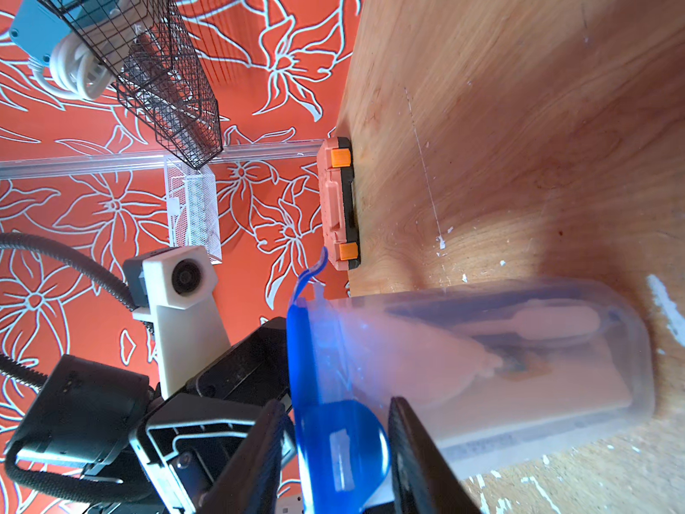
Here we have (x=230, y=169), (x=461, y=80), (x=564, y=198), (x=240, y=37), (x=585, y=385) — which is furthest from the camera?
(x=230, y=169)

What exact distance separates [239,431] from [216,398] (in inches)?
1.08

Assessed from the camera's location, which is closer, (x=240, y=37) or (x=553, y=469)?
(x=553, y=469)

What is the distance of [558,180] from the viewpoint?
0.153 meters

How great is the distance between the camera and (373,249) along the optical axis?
0.530 meters

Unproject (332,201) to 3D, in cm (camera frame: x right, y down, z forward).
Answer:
(-2.3, -11.5, 63.7)

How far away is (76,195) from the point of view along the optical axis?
0.783m

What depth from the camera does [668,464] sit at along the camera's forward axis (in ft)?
0.397

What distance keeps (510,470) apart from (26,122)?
0.998 meters

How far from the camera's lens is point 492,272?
0.214m

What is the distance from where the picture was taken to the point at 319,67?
589 millimetres

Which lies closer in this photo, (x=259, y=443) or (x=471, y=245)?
(x=259, y=443)

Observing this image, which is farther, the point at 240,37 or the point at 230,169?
the point at 230,169

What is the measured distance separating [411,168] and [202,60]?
469 millimetres

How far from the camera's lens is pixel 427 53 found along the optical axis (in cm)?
26.6

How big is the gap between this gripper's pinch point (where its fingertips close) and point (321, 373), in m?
0.014

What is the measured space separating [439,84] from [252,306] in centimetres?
72.5

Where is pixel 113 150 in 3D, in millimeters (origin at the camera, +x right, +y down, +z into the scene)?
(-619, -269, 761)

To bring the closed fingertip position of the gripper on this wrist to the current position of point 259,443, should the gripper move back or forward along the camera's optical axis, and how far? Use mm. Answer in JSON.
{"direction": "back", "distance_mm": 21}

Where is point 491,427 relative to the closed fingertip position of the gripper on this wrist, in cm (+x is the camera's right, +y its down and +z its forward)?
(5.4, 0.8, 0.8)

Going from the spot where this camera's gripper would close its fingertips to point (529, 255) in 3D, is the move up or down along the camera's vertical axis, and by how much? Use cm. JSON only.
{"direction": "up", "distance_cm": 4.9}

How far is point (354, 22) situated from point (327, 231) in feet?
1.286

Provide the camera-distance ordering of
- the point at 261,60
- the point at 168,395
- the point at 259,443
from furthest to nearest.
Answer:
the point at 261,60 → the point at 168,395 → the point at 259,443

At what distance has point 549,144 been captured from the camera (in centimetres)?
15.5

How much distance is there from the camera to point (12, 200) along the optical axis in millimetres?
760

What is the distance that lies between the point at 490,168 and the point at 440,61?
111mm

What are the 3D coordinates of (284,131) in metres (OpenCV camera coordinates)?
(-0.165, -0.331, 0.804)
